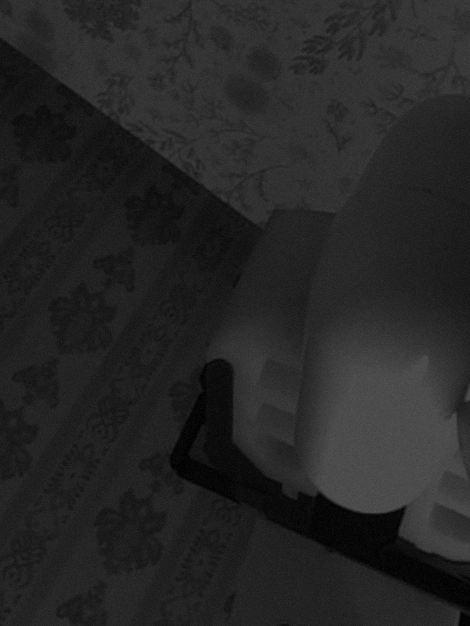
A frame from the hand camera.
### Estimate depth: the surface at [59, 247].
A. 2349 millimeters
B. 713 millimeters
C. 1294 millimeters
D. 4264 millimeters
B

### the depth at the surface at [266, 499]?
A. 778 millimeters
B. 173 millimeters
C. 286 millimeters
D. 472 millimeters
B

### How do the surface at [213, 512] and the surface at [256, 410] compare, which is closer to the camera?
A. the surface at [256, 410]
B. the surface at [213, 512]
A

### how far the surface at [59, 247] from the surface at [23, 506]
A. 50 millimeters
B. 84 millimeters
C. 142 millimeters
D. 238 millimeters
D

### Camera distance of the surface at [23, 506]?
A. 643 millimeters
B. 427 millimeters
A

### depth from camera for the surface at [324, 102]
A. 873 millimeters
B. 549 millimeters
B

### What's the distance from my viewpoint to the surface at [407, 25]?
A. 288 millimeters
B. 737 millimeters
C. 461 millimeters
C

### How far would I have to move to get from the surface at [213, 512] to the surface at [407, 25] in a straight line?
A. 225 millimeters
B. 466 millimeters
B

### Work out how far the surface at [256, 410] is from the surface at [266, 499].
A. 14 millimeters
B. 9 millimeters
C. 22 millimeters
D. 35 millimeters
D

